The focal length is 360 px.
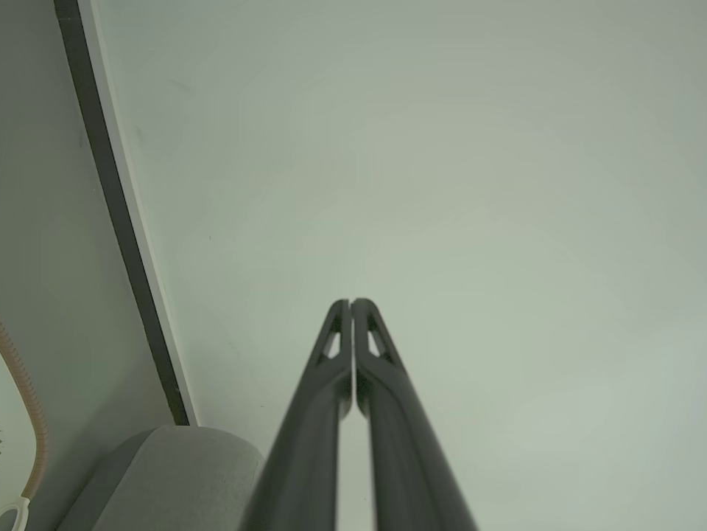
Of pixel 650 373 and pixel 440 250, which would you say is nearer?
pixel 440 250

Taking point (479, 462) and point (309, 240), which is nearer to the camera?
point (309, 240)

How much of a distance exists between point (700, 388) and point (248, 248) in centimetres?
114.9

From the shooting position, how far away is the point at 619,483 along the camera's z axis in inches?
40.95

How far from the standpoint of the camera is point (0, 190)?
0.48 metres

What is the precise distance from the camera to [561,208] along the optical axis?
2.272 feet

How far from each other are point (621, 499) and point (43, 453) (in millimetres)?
1487

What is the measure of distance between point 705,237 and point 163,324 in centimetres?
115.7

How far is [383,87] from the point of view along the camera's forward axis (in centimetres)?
61.3

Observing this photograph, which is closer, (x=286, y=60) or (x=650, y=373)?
(x=286, y=60)

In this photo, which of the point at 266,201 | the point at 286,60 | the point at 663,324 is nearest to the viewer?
the point at 286,60

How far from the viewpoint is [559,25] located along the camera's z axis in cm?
56.8

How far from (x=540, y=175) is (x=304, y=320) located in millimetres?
560

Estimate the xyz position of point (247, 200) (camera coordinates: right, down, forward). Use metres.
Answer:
(-0.206, -0.126, 0.701)

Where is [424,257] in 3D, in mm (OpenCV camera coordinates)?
(146, -16, 746)

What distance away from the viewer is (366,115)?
0.63 meters

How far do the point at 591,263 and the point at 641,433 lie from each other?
23.06 inches

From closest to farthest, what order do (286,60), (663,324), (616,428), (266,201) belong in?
(286,60) < (266,201) < (663,324) < (616,428)

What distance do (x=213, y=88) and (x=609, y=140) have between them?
696 mm

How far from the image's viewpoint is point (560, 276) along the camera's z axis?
29.73 inches

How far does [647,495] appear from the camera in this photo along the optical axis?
1067 mm

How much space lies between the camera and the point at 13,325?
496mm

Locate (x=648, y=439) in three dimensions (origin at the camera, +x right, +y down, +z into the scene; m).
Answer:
(0.814, 0.480, 0.954)
